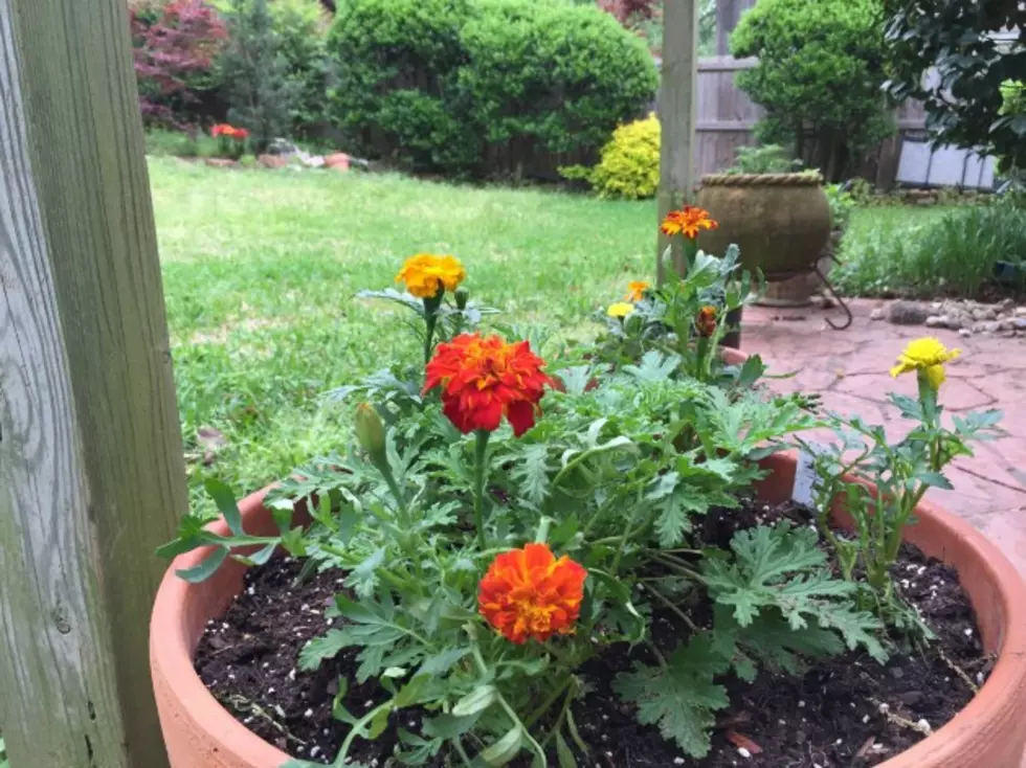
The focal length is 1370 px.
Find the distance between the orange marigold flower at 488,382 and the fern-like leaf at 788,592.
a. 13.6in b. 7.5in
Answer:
b. 7.5in
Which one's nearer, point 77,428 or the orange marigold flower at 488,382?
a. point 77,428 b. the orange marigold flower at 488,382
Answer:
b. the orange marigold flower at 488,382
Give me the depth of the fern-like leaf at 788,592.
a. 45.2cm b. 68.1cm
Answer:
b. 68.1cm
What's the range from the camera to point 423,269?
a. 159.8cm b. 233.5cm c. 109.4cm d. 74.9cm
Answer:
d. 74.9cm
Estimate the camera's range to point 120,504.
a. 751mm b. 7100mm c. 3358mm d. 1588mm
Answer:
a. 751mm
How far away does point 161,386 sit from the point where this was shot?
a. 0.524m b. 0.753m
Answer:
b. 0.753m
